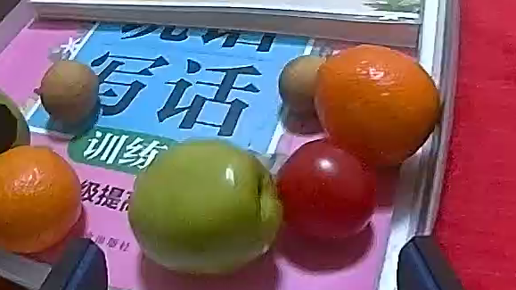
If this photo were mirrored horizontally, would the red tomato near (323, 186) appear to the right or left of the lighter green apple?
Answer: Left.
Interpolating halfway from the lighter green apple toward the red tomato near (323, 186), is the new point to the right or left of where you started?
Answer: Right.
